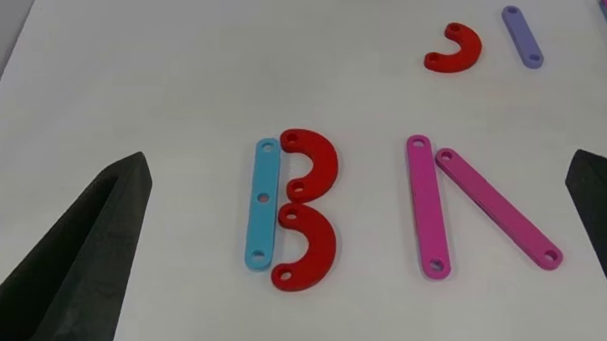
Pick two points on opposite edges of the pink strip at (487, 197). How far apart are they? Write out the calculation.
Real span ≈ 12.3 cm
Edge pixels: (439, 150), (557, 266)
Span in the image = √((557 − 439)² + (266 − 150)²) = 165 px
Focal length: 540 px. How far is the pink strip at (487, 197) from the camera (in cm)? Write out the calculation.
Distance from the camera = focal length × real span / span in the image = 540 × 12.3 / 165 = 40.3 cm
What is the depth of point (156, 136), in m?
0.46
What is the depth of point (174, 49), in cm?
52.1
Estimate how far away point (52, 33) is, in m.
0.55
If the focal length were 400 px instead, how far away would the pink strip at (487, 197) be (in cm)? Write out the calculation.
Distance from the camera = focal length × real span / span in the image = 400 × 12.3 / 165 = 29.8 cm
